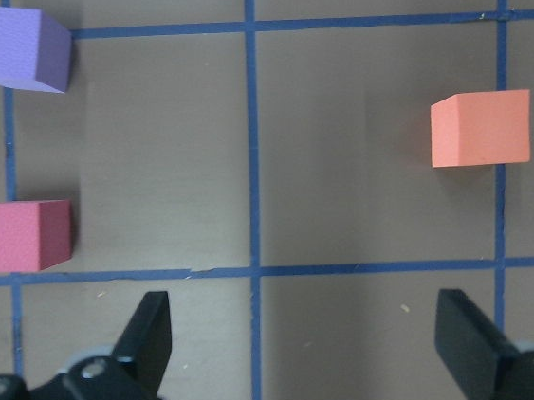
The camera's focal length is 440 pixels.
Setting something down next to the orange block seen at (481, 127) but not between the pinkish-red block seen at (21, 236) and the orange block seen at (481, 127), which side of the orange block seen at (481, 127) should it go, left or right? right
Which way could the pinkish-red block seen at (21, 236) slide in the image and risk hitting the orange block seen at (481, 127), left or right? right
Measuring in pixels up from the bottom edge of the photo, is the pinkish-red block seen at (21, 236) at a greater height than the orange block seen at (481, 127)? no
